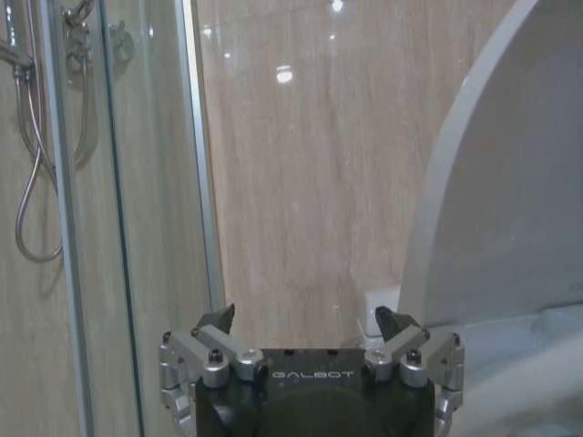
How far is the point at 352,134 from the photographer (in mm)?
840

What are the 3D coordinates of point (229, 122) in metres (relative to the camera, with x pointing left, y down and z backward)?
(0.183, -0.221, -0.859)

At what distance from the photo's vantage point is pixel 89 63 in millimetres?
453

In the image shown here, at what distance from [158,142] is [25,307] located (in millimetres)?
651

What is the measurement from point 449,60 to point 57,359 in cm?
130.7

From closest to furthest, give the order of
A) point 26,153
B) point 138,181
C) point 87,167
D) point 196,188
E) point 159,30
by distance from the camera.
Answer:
point 87,167
point 138,181
point 159,30
point 196,188
point 26,153

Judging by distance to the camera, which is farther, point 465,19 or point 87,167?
point 465,19

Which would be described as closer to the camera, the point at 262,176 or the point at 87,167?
the point at 87,167

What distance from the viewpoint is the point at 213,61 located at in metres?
0.85

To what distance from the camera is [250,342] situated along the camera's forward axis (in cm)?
82.8

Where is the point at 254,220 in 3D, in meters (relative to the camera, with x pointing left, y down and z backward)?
(0.107, -0.006, -0.850)

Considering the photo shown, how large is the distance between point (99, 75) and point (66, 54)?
47 mm

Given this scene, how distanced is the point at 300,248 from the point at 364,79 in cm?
40.5

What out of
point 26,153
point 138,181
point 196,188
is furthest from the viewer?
point 26,153

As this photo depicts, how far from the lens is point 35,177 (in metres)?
0.87

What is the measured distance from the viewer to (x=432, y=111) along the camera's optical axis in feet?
2.71

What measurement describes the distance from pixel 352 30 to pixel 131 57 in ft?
1.90

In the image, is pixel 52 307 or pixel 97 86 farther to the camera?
pixel 52 307

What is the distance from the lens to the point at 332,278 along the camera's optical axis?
0.82 meters

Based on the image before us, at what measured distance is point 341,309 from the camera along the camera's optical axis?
0.82 metres

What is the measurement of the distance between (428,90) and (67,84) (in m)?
0.83

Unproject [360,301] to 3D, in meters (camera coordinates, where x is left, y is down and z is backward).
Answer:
(-0.190, 0.163, -0.818)

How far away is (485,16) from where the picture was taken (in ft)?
2.67
